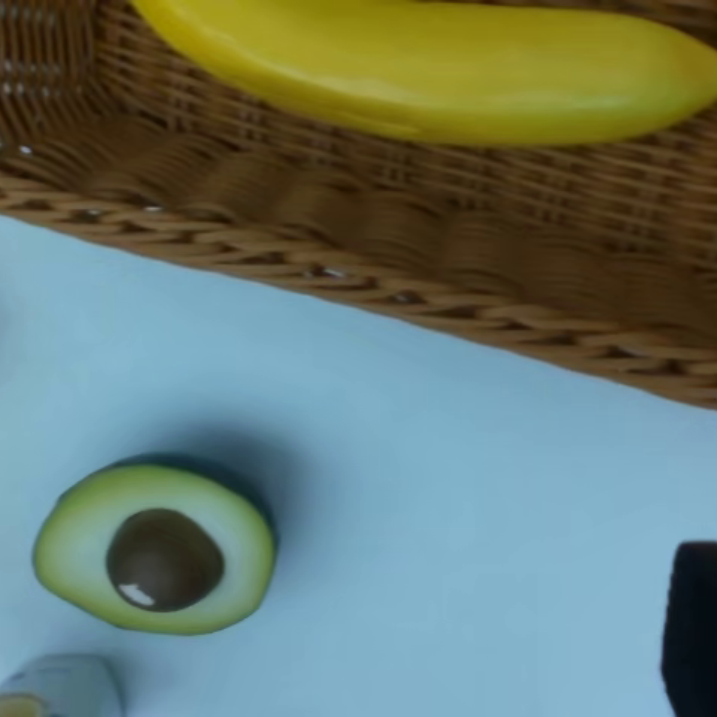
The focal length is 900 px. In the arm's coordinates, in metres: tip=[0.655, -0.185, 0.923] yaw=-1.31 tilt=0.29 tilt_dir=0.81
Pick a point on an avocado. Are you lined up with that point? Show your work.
Avocado: at (156, 547)
Going straight down, the gripper lands at: (386, 370)
Error right in the picture ~ -0.067 m
Error up in the picture ~ -0.045 m
Picture right, in the arm's axes = (cos(yaw), sin(yaw)) = (cos(-1.31), sin(-1.31)) = (0.258, -0.966)
Picture up, in the arm's axes = (-sin(yaw), cos(yaw)) = (0.966, 0.258)
Move = error right * picture right + error up * picture up = -0.067 * (0.258, -0.966) + (-0.045) * (0.966, 0.258) = (-0.061, 0.053) m
Goal = tip + move = (0.655, -0.185) + (-0.061, 0.053) = (0.594, -0.132) m
Distance to move = sqrt((-0.061)**2 + 0.053**2) = 0.081 m
Lined up (within 0.02 m)? 0.081 >= 0.02, so no
